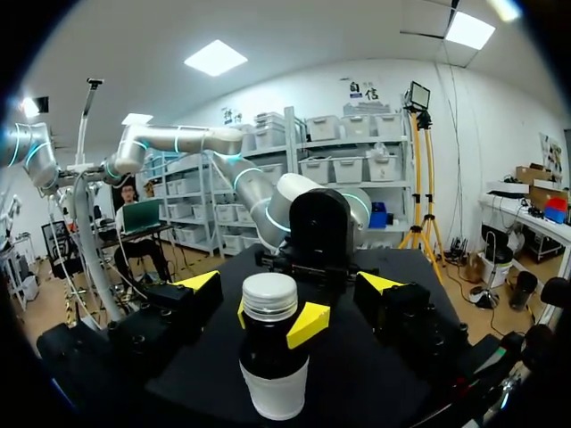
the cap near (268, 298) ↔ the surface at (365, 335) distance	1 foot
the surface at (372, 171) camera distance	5 feet
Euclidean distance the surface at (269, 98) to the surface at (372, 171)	6 feet
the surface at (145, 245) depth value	5 feet
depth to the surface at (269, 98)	8 feet
